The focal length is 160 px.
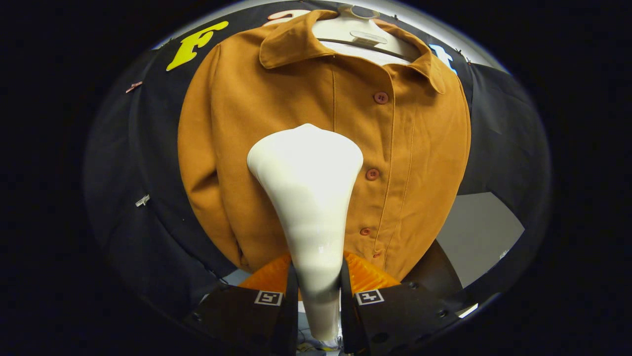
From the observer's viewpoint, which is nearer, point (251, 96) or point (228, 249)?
point (251, 96)

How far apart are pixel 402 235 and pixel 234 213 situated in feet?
0.835

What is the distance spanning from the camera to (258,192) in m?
0.164

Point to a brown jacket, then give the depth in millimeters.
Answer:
(276, 113), 136 millimeters

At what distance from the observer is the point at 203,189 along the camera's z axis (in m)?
0.156

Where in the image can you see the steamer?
(306, 168)

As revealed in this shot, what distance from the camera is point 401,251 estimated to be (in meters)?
0.250

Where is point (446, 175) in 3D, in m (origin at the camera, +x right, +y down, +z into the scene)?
(0.188, -0.016, 0.185)

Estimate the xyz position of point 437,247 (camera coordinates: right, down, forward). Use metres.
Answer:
(0.237, 0.146, 0.237)

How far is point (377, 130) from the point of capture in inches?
5.89

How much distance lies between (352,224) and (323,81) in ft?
0.642

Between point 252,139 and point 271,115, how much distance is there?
31 millimetres

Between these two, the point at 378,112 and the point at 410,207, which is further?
the point at 410,207

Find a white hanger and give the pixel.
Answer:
(368, 37)

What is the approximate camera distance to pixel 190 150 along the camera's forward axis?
13.3 centimetres

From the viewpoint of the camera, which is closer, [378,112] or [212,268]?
[378,112]

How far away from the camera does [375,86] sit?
0.121 m

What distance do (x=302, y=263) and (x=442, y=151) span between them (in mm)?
225

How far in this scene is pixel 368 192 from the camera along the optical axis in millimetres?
186

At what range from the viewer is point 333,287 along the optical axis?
9.7 centimetres
